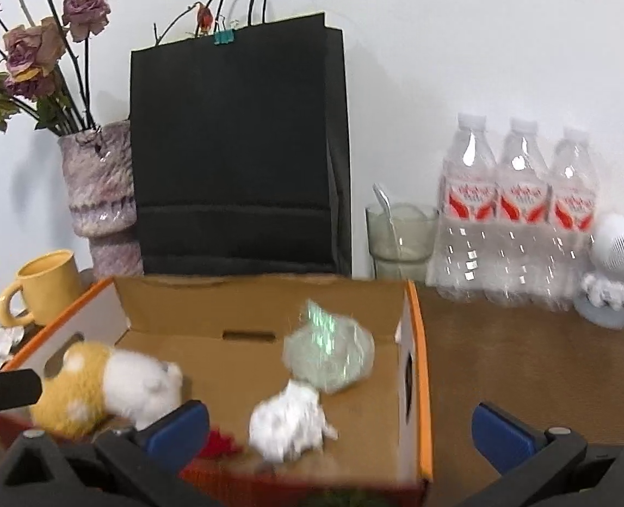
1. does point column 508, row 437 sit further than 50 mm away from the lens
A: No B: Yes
B: Yes
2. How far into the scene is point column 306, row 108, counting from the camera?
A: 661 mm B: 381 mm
B: 381 mm
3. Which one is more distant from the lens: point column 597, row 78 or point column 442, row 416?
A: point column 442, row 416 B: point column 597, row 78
B: point column 597, row 78
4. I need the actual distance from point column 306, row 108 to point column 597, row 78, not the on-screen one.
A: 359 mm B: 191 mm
A: 359 mm
